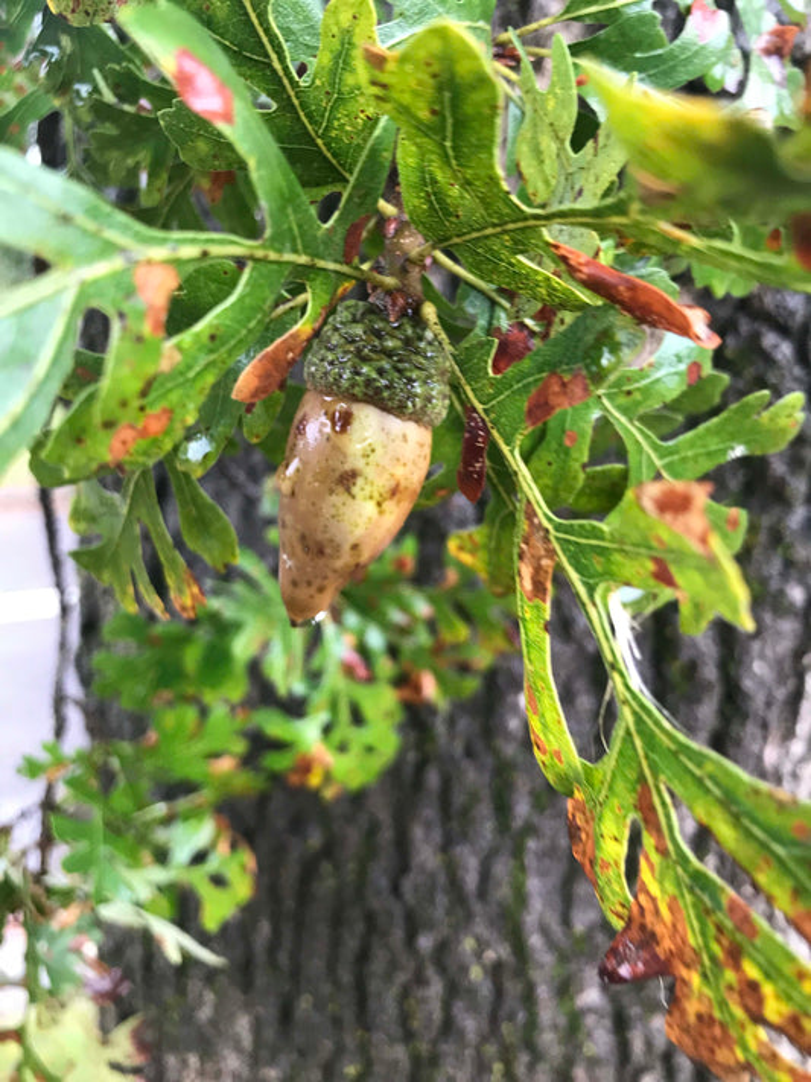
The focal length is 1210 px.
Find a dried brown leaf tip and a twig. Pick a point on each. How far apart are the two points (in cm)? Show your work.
Dried brown leaf tip: pixel (638, 297), depth: about 12.4 cm
Twig: pixel (60, 659), depth: about 26.7 cm
Offset in the image plane: about 11.2 cm
Depth offset = 26.7 - 12.4 = 14.3 cm
Straight-line distance = sqrt(offset in the image plane^2 + depth offset^2) = sqrt(11.2^2 + 14.3^2) = 18.2 cm
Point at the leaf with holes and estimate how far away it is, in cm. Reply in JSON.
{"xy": [458, 159], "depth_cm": 12.0}
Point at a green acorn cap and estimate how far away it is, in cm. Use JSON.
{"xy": [379, 362], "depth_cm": 14.1}
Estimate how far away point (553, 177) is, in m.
0.12
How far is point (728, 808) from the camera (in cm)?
11.9
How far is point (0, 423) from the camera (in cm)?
10.2
